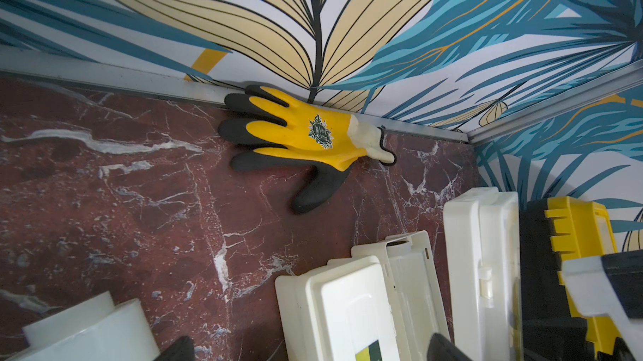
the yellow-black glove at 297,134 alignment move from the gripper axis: Left by 1.4 cm and up by 3.6 cm.
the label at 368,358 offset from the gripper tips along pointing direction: 6.5 cm.
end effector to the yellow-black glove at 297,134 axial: 23.0 cm.
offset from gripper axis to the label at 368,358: Right by 5.0 cm and down by 10.9 cm.
